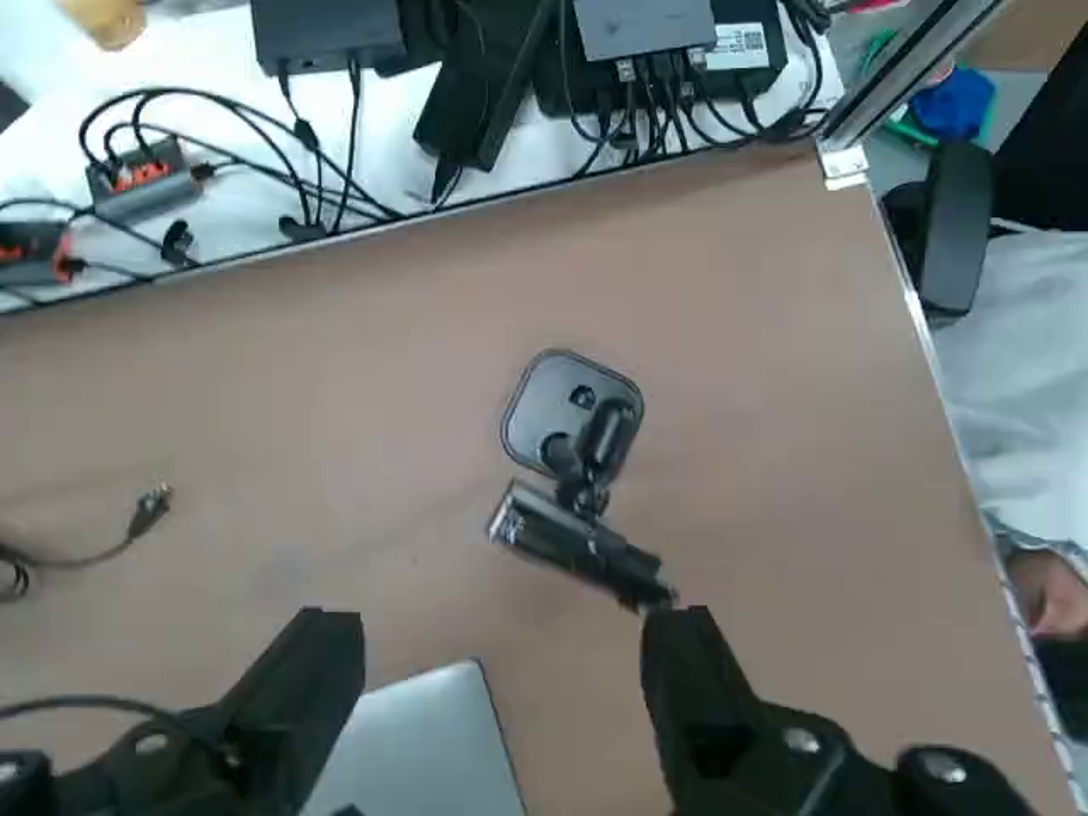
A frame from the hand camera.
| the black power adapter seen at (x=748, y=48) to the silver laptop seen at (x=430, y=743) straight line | 77.1 centimeters |
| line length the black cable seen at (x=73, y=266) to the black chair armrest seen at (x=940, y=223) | 98.0 centimeters |
